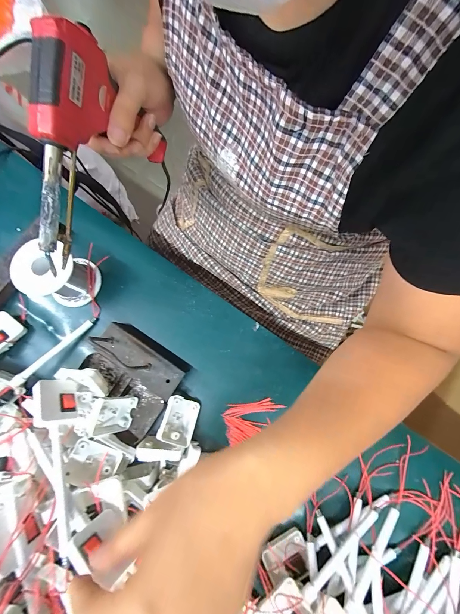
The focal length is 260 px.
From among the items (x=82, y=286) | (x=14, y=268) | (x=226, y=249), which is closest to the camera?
(x=14, y=268)

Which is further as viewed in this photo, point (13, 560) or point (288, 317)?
point (288, 317)

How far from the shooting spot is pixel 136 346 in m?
0.300

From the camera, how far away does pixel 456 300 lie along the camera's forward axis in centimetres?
18.3

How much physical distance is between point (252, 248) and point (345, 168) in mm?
176

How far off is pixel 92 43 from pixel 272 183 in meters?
0.181

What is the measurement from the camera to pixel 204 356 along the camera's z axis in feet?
1.061

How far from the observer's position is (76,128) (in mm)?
211

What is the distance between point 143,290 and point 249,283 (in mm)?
164

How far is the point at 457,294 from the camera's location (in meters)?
0.179

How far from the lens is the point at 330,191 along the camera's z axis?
0.201 m

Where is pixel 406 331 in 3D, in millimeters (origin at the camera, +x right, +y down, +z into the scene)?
(152, 21, 221)

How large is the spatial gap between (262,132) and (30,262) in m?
0.271

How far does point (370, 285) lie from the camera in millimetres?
414

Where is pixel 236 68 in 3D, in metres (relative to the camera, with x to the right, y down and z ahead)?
(0.005, -0.175, 0.188)

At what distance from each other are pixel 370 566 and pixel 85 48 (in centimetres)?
51.5

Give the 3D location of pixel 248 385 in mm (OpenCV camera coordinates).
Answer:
(22, 96, 314)

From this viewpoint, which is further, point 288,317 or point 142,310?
point 288,317

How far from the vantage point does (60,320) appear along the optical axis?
33.1 centimetres

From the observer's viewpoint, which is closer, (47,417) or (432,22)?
(432,22)

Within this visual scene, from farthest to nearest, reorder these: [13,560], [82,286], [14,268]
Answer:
1. [82,286]
2. [14,268]
3. [13,560]

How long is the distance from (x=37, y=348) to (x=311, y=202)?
36.5cm

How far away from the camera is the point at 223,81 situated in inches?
8.31
